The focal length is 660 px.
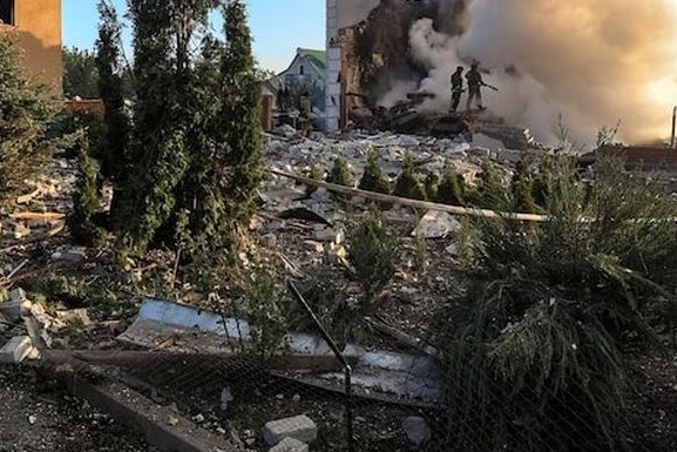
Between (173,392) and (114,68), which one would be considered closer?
(173,392)

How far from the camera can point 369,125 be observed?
2626 cm

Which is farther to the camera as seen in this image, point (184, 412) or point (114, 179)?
point (114, 179)

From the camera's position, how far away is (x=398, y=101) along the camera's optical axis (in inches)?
1048

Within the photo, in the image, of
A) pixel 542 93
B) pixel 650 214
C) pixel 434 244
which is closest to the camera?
pixel 650 214

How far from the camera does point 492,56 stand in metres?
23.6

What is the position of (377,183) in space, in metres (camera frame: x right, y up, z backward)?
(0.54, 0.67, -10.50)

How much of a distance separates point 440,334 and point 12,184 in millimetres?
7394

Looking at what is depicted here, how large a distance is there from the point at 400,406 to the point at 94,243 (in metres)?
3.78

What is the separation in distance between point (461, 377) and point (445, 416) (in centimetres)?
25

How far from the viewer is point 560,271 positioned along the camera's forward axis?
11.9 feet

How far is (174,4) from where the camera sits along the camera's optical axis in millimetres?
5799

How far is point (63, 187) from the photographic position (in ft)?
35.7

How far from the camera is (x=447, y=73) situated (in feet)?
83.6

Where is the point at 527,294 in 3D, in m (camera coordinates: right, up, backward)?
(0.89, -0.32, -3.59)

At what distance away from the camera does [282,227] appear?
876cm

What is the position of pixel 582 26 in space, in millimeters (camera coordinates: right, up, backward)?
(7135, 6082, -21494)

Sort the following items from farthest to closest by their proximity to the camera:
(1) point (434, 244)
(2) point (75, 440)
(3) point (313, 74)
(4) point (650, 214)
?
(3) point (313, 74), (1) point (434, 244), (4) point (650, 214), (2) point (75, 440)

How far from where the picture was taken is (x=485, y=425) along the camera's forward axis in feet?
10.8

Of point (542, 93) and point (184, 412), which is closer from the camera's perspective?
point (184, 412)

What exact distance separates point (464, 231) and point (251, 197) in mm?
2720

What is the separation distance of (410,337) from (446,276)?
2.10 m

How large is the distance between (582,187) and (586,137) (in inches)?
762
